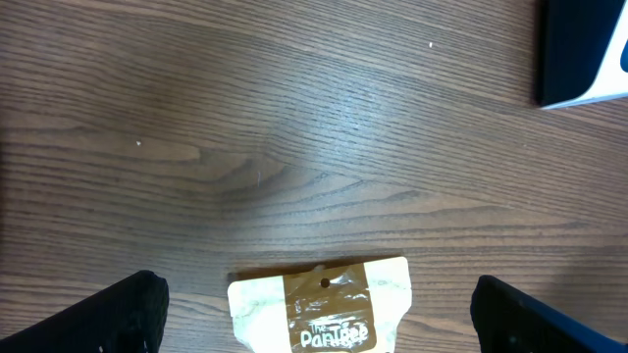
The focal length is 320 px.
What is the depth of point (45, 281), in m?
0.245
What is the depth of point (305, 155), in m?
0.259
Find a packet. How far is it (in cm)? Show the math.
Location: (332, 309)
Edges: (234, 329), (410, 302)
Span in the image = √((410 − 234)² + (329 − 302)²) = 178 px
True span ≈ 15.8 cm
Distance = focal length × true span / span in the image = 320 × 15.8 / 178 = 28.4 cm
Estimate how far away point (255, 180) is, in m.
0.257
